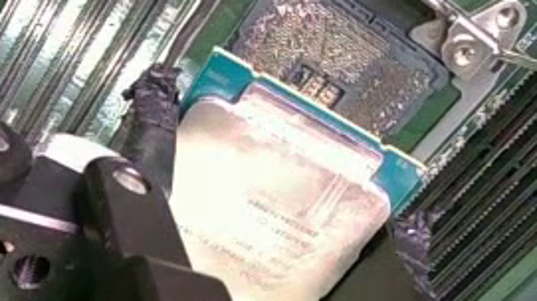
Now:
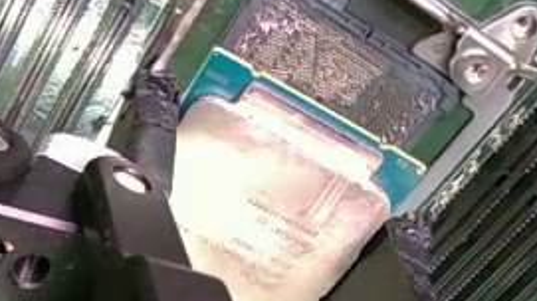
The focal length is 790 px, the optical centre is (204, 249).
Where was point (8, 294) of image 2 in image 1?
on the gripper
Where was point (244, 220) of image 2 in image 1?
moved
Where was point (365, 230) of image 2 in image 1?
moved
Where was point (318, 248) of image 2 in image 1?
moved
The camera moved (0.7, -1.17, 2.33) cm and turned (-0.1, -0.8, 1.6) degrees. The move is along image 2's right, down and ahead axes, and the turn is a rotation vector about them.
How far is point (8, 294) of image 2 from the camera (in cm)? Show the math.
Same point in image 1: it moves with the camera, so can't triangulate
Estimated depth ≈ 10.5 cm
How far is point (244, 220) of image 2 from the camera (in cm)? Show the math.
Same point in image 1: it moved, so can't triangulate
Estimated depth ≈ 14.7 cm
